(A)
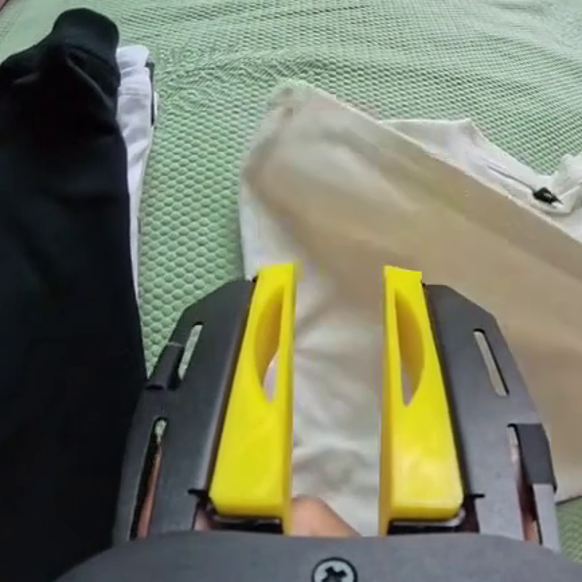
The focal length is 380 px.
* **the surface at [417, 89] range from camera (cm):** 30.7
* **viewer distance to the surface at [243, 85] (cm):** 29.3
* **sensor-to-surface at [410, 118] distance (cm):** 29.4
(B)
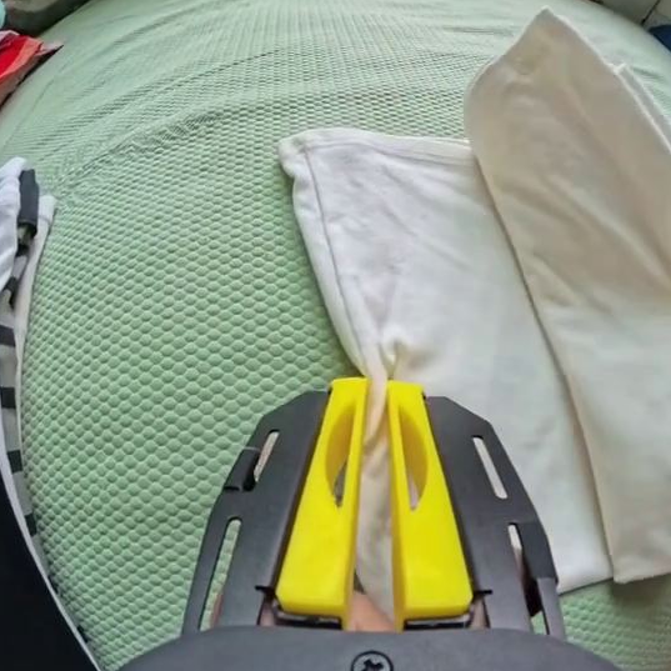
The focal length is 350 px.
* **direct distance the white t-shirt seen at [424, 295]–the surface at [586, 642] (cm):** 23.4
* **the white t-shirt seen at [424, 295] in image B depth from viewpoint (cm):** 20.2
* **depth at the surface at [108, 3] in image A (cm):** 34.7
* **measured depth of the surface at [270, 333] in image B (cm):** 18.7
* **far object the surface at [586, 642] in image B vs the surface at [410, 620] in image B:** surface at [586, 642] in image B
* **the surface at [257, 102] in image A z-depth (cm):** 29.0
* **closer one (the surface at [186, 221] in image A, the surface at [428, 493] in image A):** surface at [428, 493] in image A
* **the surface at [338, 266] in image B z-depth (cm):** 20.0
